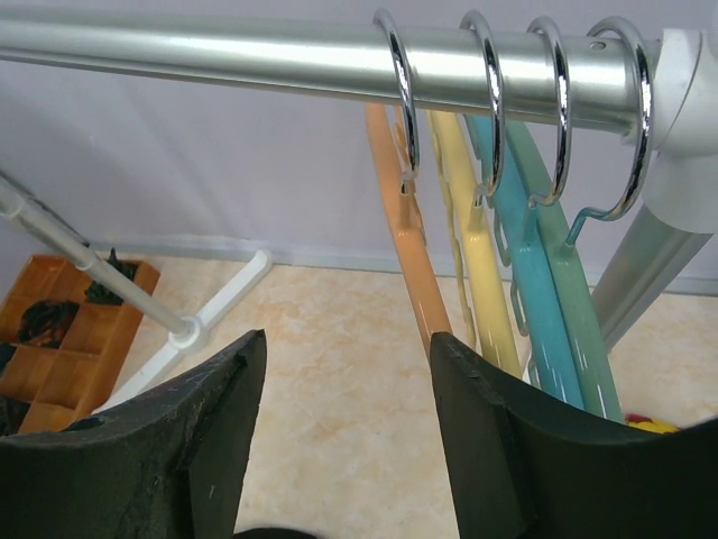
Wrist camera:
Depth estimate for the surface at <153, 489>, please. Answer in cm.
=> 6.4 centimeters
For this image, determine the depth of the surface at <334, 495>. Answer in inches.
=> 22.1 inches
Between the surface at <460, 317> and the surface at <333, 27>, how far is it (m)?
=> 0.561 meters
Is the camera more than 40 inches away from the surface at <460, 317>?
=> no
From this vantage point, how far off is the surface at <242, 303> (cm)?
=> 73.3 centimeters
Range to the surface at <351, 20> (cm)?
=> 39.1 centimeters
